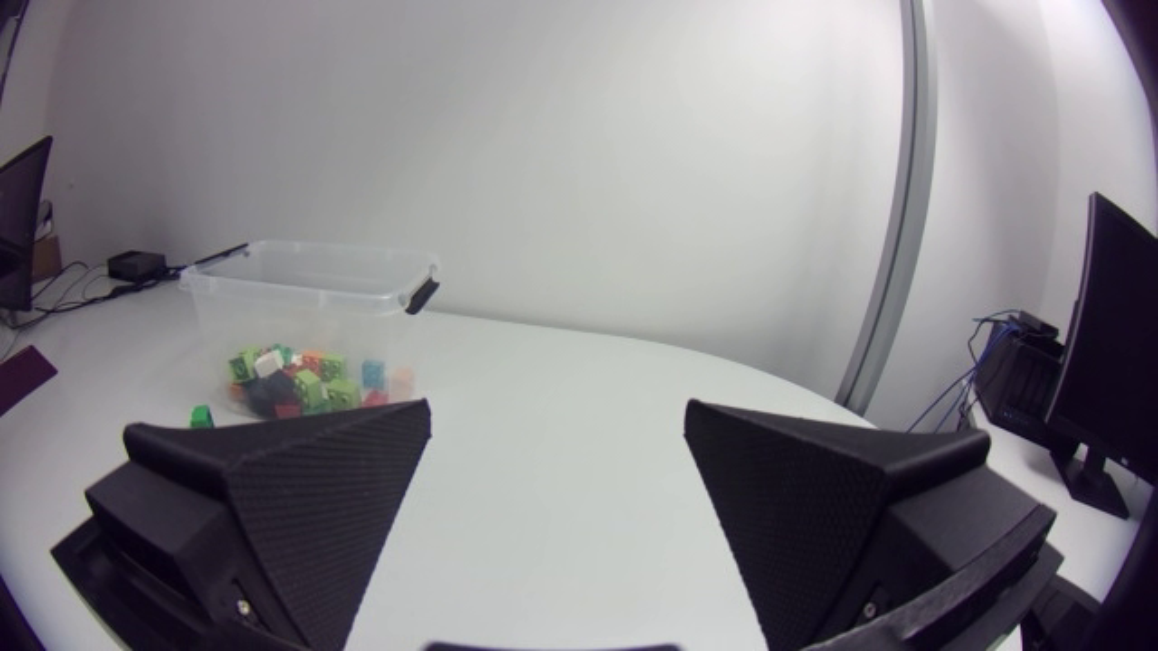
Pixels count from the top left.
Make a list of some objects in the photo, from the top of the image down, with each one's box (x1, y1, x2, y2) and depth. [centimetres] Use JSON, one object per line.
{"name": "clear plastic storage box", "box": [181, 241, 438, 418], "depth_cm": 33.1}
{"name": "white toy block", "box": [253, 351, 282, 378], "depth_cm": 34.9}
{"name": "green toy block", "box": [320, 353, 346, 382], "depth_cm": 34.9}
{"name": "blue toy block", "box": [362, 360, 385, 391], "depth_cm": 35.2}
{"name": "green toy block", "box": [293, 369, 326, 412], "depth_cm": 35.9}
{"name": "green toy block", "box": [326, 378, 360, 410], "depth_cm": 36.3}

